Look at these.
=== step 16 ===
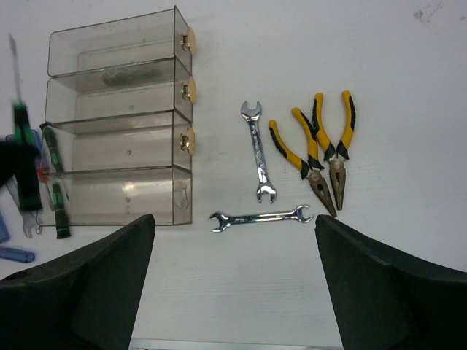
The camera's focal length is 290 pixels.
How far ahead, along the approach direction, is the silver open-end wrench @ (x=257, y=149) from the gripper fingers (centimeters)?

22.8 cm.

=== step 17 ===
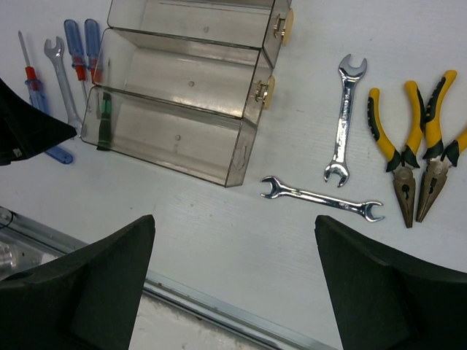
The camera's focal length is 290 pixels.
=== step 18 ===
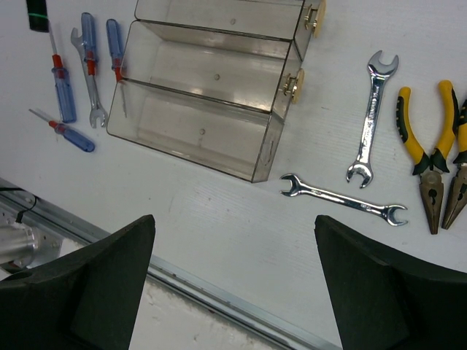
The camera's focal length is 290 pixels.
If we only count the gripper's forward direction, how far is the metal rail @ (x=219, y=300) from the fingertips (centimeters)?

5.6 cm.

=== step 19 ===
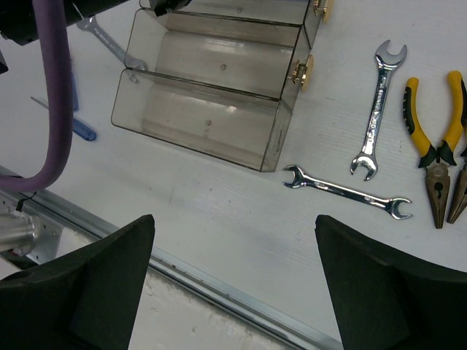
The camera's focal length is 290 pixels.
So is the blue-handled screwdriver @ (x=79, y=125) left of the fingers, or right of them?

Left.

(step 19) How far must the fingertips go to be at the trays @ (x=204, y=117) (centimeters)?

27.6 cm.

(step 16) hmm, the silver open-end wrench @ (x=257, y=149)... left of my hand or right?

Right.

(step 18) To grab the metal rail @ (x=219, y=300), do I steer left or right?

Left.

